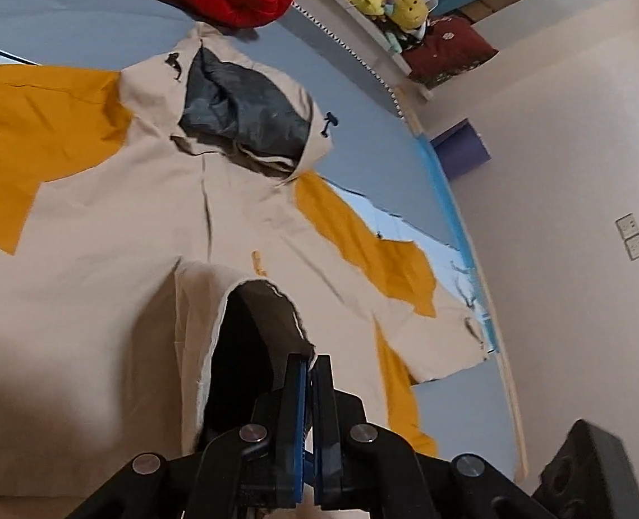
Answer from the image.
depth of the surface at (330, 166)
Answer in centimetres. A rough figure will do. 57 cm
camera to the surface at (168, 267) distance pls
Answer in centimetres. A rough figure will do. 25 cm
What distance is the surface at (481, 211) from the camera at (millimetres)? 1368 mm
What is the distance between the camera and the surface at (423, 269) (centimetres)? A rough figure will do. 62 cm
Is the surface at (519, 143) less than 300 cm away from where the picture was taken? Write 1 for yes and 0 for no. 1
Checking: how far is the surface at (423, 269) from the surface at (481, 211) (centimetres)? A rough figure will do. 93 cm
